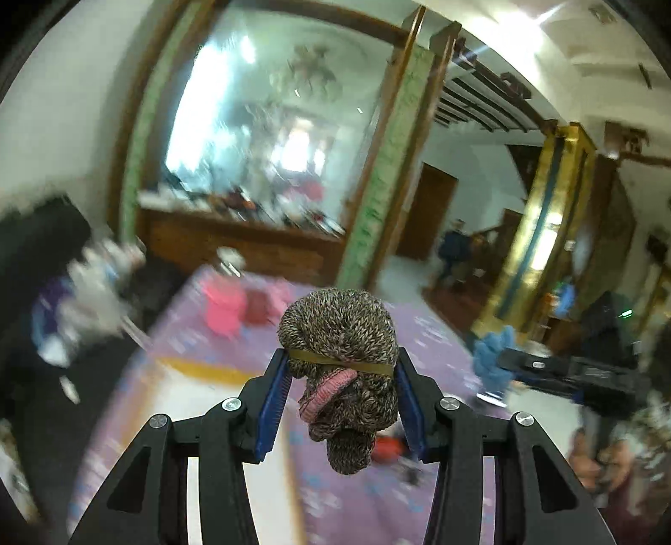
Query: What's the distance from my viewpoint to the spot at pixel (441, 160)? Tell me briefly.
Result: Around 13 feet.
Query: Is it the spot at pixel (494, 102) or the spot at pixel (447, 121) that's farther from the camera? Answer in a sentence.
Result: That would be the spot at pixel (447, 121).
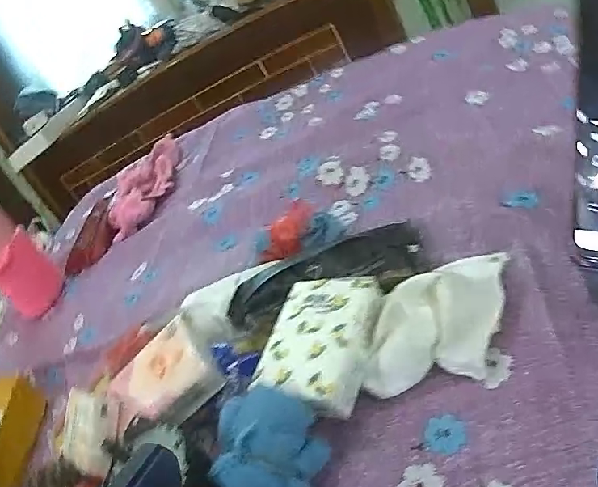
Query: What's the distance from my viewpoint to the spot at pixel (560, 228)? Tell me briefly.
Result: Around 1 foot.
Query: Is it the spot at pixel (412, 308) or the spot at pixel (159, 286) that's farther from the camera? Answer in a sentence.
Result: That would be the spot at pixel (159, 286).
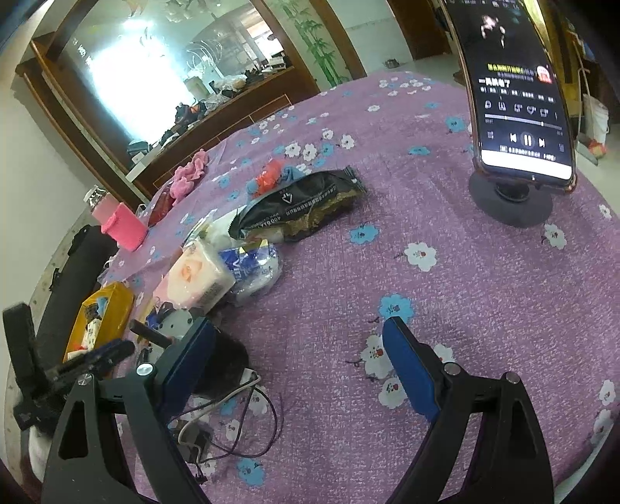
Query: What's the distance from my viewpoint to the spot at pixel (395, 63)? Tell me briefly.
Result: Around 8 feet.
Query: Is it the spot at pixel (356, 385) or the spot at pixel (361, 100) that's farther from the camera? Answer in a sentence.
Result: That would be the spot at pixel (361, 100).
